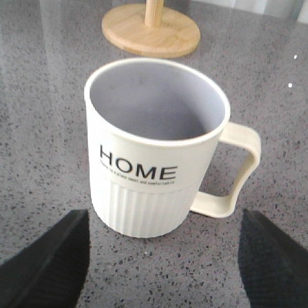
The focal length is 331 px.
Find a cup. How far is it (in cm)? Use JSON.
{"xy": [154, 155], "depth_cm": 16.7}
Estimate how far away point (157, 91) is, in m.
0.231
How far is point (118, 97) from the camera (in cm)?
22.5
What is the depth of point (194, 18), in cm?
50.7
